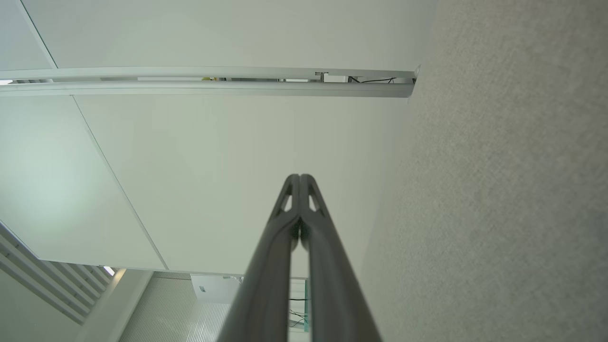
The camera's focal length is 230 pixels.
1. Tell me how far into the scene the spot at pixel (x=240, y=243) sits, measured from the camera.
(a) 27.9 in (b) 43.9 in
b
2. Along the viewing direction, how far away is the spot at pixel (x=491, y=231)?
(a) 2.3 in (b) 6.8 in (c) 4.7 in (d) 3.3 in
b
3. How far is the spot at pixel (x=414, y=185) from the spot at pixel (x=55, y=230)?
(a) 41.0 in (b) 120.1 in (c) 24.0 in (d) 70.2 in
d
4. which one closer to camera, the spot at pixel (x=414, y=185) or the spot at pixel (x=55, y=230)?
(a) the spot at pixel (x=55, y=230) (b) the spot at pixel (x=414, y=185)
b
